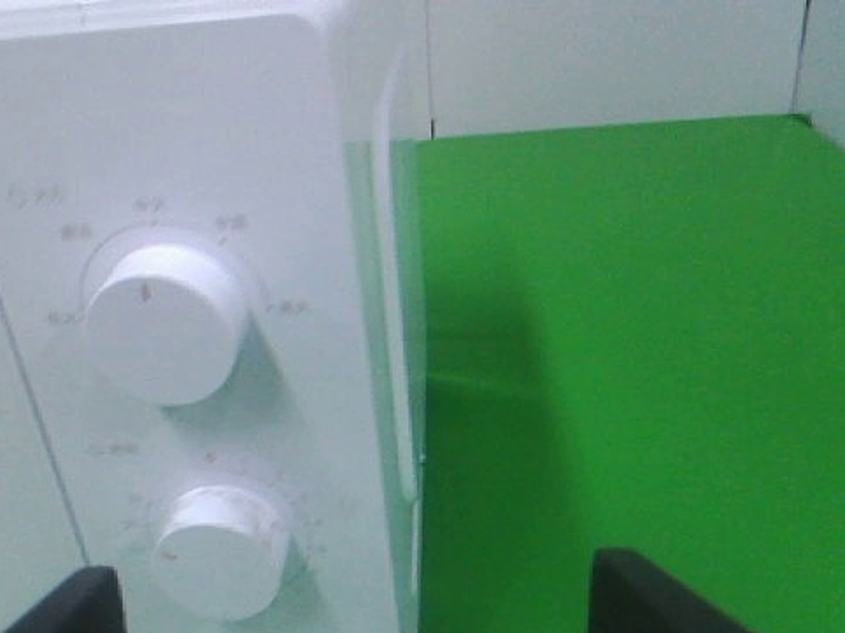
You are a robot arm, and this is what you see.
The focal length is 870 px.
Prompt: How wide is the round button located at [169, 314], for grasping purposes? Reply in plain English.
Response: The round button located at [169, 314] measures 3.5 cm across.

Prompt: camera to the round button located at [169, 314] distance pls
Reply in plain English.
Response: From where the picture was taken, the round button located at [169, 314] is about 20.5 cm away.

